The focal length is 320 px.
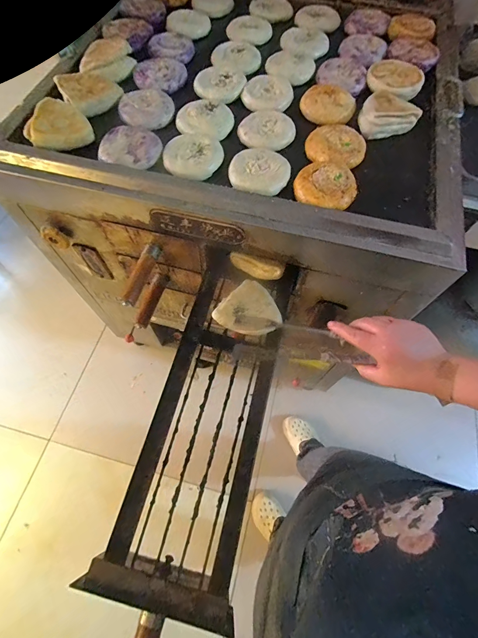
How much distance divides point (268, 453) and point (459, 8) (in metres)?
1.661

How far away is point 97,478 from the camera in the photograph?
1.210 meters

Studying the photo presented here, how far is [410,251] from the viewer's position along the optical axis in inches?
19.15

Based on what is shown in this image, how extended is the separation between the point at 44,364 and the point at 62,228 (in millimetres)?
1139

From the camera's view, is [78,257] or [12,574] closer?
[78,257]

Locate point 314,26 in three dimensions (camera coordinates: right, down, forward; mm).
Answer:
(180, -699, 757)

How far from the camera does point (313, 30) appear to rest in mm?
750

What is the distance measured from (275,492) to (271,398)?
36.6 cm

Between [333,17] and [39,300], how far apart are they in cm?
182.1

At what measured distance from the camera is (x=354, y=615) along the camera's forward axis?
8.00 inches

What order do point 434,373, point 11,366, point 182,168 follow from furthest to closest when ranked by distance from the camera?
point 11,366, point 182,168, point 434,373

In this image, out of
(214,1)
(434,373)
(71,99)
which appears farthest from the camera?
(214,1)

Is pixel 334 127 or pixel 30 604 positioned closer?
pixel 334 127

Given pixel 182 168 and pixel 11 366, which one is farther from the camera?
pixel 11 366

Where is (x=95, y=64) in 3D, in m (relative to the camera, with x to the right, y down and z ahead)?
(-0.292, -0.518, 0.644)

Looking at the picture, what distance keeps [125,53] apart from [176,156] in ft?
1.083

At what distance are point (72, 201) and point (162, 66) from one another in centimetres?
35.6

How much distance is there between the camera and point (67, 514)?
1.170 metres

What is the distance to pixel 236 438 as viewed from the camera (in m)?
0.513

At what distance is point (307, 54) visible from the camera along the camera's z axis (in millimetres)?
682

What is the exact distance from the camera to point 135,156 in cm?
54.2

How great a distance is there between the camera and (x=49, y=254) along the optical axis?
0.792 metres

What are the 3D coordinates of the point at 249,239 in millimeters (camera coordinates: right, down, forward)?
(17, -134, 530)
